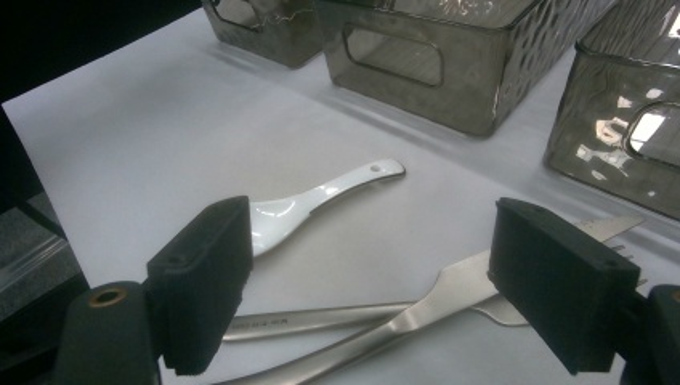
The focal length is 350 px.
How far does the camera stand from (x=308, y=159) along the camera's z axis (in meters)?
0.255

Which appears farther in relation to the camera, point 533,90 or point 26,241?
point 26,241

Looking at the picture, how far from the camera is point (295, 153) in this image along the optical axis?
0.263m

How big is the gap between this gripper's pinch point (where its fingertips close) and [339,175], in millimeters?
129

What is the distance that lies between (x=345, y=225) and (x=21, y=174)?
127.6cm

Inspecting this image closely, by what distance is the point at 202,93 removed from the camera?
344mm

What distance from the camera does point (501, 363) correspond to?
14.9 centimetres

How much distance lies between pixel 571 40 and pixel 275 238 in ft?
0.893

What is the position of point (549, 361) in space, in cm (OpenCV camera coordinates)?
(8.9, 7.2, 14.7)

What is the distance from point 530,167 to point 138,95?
1.223 ft

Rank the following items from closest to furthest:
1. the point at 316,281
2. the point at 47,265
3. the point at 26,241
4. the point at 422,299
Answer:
the point at 422,299
the point at 316,281
the point at 47,265
the point at 26,241

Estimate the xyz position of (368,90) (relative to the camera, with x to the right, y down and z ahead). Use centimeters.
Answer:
(2.3, -8.3, 28.3)

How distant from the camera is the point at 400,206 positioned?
0.213 m

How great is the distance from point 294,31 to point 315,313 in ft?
0.837

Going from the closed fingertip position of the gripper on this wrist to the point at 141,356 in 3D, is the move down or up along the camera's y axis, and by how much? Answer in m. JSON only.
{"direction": "down", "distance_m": 0.017}

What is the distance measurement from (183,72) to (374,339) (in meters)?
0.350

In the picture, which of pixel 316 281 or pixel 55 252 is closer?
pixel 316 281

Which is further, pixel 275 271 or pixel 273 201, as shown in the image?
pixel 273 201

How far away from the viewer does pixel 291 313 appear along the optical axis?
178 millimetres

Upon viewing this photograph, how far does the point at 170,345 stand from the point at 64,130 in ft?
1.246

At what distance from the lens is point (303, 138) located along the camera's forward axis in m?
0.271

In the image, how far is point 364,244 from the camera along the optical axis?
0.658ft

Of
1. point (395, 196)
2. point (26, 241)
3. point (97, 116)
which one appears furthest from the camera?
point (26, 241)

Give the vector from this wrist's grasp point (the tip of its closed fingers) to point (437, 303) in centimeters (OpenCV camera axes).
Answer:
(3.7, 4.6, 5.1)

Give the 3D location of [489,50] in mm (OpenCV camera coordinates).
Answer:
(81, -76, 187)

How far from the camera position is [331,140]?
10.41 inches

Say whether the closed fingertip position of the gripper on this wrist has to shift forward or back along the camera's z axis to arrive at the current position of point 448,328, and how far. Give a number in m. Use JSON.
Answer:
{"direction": "forward", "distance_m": 0.050}
